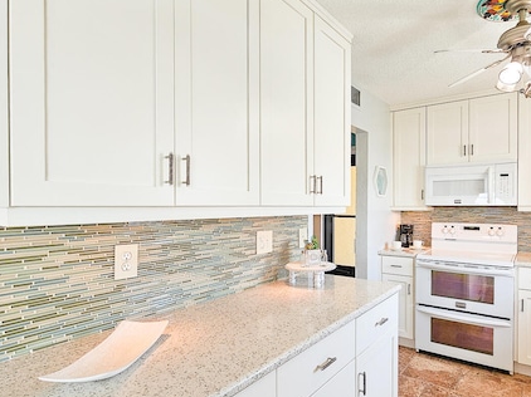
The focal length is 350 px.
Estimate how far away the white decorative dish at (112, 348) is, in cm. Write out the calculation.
Edges: (39, 379), (168, 321)
Physical span ≈ 42.3 cm
Apparent span = √((168 - 39)² + (379 - 321)²) = 141 px
Depth = focal length · physical span / apparent span = 350 · 42.3 / 141 = 105.0 cm
